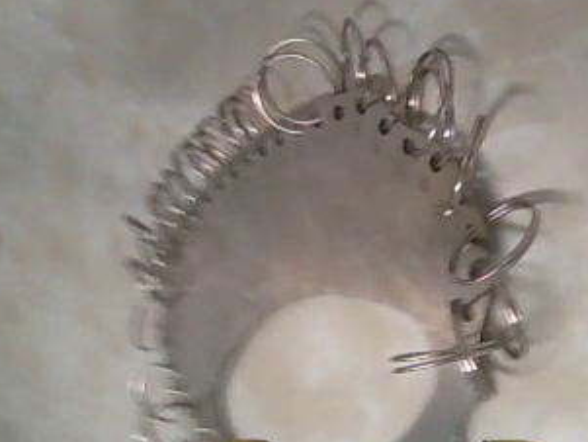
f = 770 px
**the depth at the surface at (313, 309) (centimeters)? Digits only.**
22.6

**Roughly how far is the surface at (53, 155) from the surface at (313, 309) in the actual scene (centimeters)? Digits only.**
22.5

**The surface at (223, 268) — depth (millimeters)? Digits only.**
268

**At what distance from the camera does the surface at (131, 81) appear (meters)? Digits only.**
0.317

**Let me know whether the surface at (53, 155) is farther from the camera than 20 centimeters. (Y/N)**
Y

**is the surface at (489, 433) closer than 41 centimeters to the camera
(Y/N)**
Y

